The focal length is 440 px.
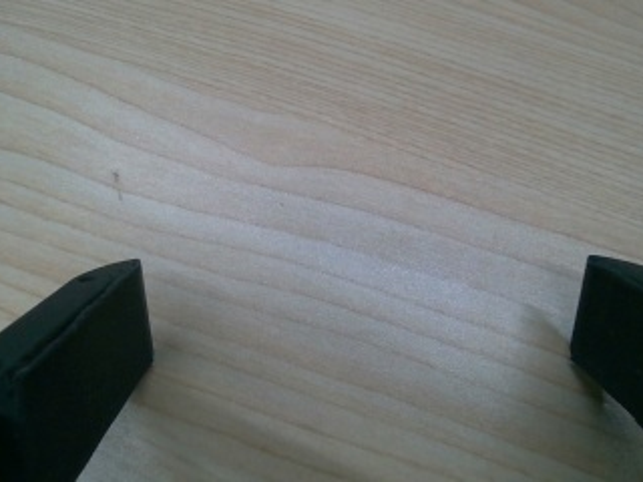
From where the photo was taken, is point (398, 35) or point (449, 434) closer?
point (449, 434)

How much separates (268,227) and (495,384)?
0.233 feet

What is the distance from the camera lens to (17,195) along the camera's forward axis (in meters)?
0.124

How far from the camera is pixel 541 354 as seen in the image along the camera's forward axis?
0.362 ft

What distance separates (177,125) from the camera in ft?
0.437

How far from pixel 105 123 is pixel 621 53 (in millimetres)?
172

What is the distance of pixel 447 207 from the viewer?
125 millimetres

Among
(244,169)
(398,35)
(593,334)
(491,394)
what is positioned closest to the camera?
(593,334)

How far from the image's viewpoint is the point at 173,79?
13.9 cm

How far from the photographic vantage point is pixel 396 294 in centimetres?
11.6

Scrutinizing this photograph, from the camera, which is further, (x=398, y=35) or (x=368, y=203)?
(x=398, y=35)

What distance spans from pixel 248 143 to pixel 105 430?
0.285 ft

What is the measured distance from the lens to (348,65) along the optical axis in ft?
0.469

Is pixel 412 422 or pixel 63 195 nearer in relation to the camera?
pixel 412 422

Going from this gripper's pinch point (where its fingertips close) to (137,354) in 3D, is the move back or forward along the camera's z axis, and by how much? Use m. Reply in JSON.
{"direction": "back", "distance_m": 0.033}

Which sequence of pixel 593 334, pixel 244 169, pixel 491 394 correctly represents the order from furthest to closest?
1. pixel 244 169
2. pixel 491 394
3. pixel 593 334

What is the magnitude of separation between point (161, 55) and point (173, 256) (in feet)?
0.232

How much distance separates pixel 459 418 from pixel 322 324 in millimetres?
40

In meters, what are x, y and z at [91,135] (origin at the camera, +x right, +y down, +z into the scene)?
(-0.069, -0.032, 0.131)

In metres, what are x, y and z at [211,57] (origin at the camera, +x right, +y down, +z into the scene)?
(-0.036, -0.060, 0.143)

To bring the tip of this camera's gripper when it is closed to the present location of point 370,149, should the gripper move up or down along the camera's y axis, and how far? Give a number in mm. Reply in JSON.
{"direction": "up", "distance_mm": 34}

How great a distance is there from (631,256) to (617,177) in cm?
2.5

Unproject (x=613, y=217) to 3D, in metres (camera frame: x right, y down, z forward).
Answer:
(0.084, -0.007, 0.125)

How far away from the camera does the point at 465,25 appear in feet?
0.496

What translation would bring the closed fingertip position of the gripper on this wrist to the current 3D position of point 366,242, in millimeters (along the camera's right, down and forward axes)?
(3, -6, 9)

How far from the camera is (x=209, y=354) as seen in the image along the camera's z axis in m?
0.109

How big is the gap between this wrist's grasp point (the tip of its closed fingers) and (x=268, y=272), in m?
0.024
